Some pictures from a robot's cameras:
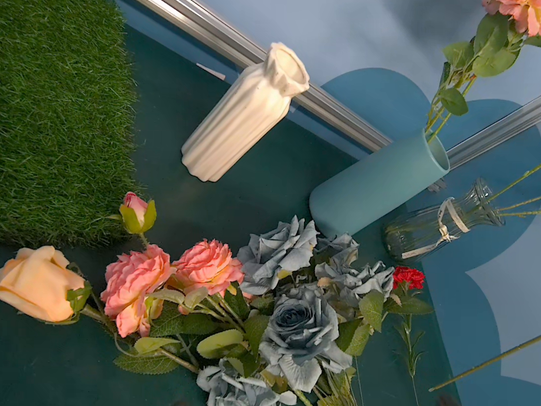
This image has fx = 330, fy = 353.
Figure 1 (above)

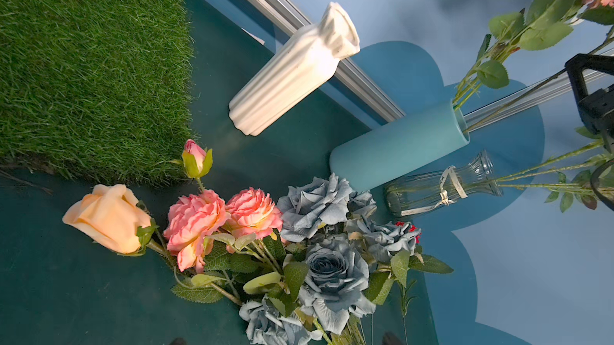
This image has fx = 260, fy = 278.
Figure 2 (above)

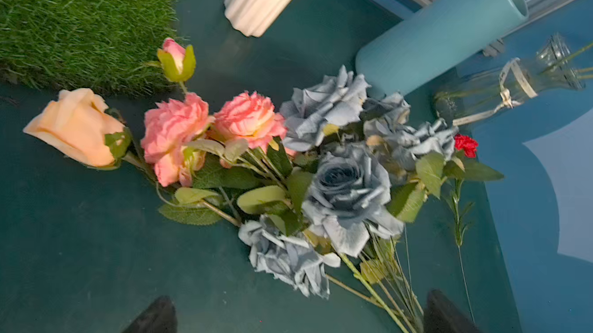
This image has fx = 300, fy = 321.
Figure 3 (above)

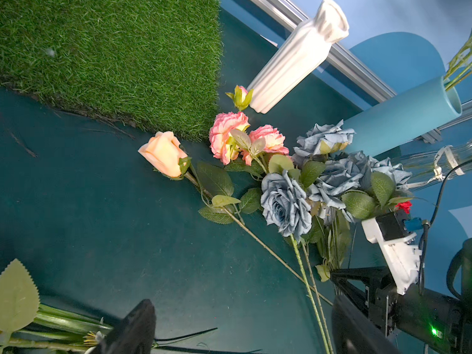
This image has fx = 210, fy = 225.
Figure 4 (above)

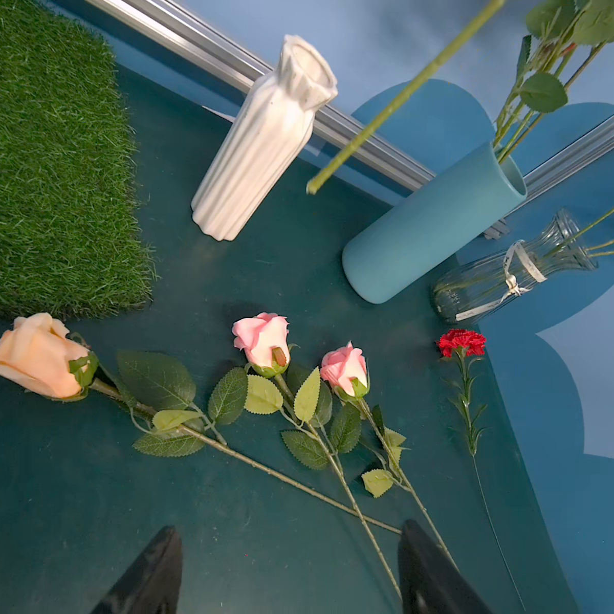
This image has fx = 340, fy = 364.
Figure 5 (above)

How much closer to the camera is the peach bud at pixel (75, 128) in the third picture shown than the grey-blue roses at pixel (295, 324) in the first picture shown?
11.0 centimeters
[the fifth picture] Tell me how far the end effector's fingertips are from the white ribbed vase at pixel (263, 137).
About 26.0 centimeters
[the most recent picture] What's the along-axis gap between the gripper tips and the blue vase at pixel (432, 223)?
About 33.4 centimeters
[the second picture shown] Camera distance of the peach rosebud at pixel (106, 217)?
About 19.0 centimeters
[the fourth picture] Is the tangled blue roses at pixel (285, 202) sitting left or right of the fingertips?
Right
